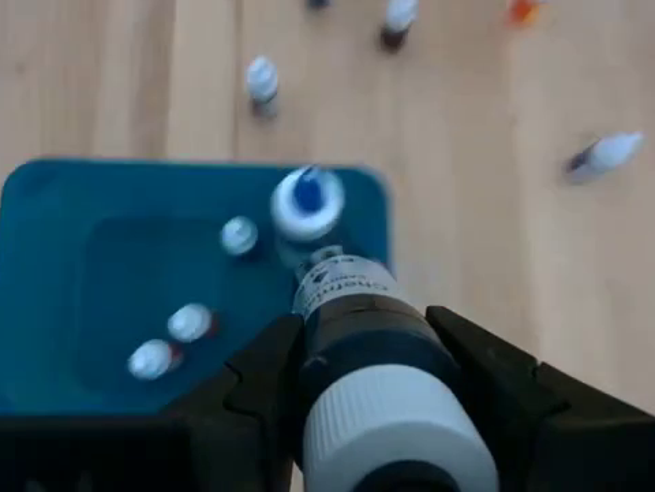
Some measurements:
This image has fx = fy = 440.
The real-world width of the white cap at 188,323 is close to 2.3 cm.
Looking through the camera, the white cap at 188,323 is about 22.5 cm away.
